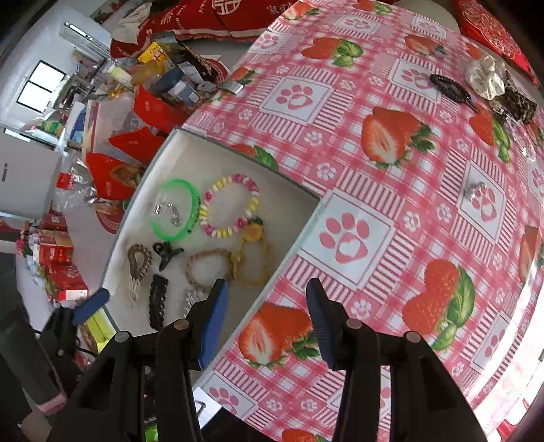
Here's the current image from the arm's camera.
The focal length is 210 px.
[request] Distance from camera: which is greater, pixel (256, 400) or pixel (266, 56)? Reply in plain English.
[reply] Of pixel (256, 400) and pixel (266, 56), the more remote from the camera is pixel (266, 56).
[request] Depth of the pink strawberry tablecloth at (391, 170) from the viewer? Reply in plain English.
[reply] Looking through the camera, the pink strawberry tablecloth at (391, 170) is about 17.4 centimeters away.
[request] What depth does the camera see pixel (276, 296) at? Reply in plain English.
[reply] Relative to the camera, pixel (276, 296) sits at a depth of 19.7 centimeters.
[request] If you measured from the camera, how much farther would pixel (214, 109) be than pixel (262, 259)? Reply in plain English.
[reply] From the camera, pixel (214, 109) is more distant than pixel (262, 259) by 6.2 centimeters.
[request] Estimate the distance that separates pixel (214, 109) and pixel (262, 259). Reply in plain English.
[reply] The distance from pixel (214, 109) to pixel (262, 259) is 22.7 centimeters.
